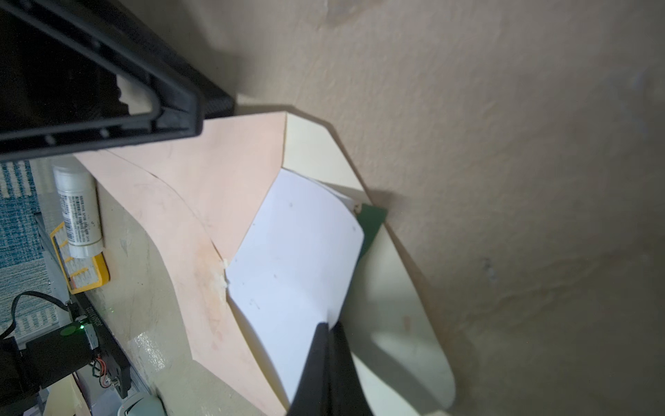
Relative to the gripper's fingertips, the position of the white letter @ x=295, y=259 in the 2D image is higher.
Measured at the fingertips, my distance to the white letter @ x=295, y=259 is 3cm.
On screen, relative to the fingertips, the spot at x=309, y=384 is lower.
